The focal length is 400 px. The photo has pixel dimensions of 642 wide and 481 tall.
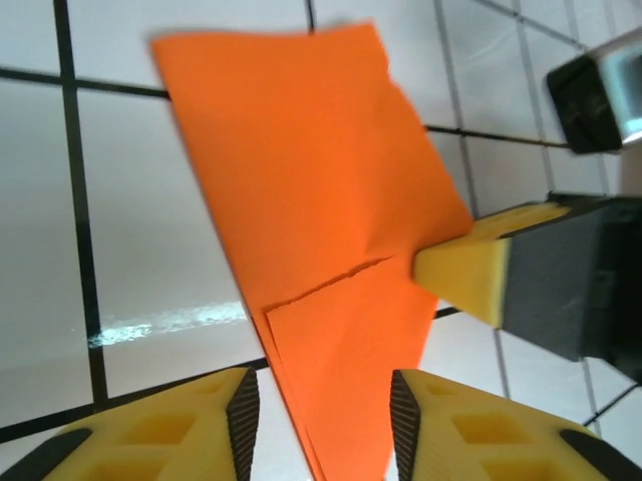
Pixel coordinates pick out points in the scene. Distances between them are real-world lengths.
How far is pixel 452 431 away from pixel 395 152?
0.497 ft

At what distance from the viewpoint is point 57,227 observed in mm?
116

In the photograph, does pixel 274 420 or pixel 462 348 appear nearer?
pixel 274 420

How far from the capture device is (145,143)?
133 millimetres

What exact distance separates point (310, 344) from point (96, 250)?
8.3cm

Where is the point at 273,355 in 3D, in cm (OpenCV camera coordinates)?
(-1.7, 4.2, 14.8)

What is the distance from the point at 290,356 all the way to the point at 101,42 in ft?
0.42

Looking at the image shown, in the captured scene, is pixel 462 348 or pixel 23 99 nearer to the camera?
pixel 23 99

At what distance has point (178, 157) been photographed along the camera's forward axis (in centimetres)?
13.9

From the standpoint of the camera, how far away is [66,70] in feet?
0.40

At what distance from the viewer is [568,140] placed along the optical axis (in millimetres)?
184

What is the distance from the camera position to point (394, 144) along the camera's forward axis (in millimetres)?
195

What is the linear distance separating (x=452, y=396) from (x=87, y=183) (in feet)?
0.39

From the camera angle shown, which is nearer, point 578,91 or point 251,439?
point 251,439

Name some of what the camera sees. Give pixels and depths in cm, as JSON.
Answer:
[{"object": "paper", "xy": [341, 381], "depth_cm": 16.2}]

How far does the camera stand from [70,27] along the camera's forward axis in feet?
0.41

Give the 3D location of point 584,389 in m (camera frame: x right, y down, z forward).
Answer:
(0.186, 0.103, 0.276)

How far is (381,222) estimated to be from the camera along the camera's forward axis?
0.604 ft
